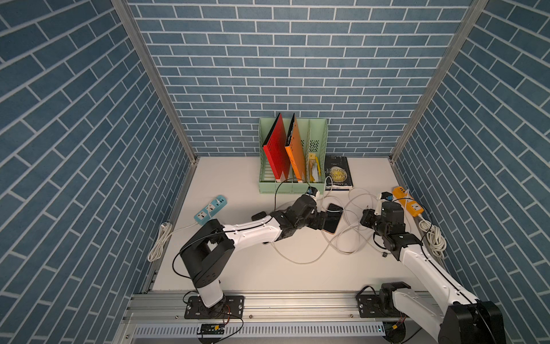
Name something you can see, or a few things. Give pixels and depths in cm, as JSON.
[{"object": "teal power strip", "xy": [202, 216], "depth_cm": 95.5}, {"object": "black book with gold moon", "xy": [336, 168], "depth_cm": 115.1}, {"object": "yellow packet in organizer", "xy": [314, 169], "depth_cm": 111.8}, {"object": "red box folder", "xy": [276, 148], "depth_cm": 86.0}, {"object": "orange box folder", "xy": [294, 147], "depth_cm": 89.3}]
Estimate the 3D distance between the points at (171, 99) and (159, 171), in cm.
34.4
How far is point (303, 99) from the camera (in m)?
0.993
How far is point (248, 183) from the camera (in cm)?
112.0
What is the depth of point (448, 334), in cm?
42.2
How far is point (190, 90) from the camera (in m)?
0.955
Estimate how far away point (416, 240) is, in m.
0.604
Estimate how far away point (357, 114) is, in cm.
105.2
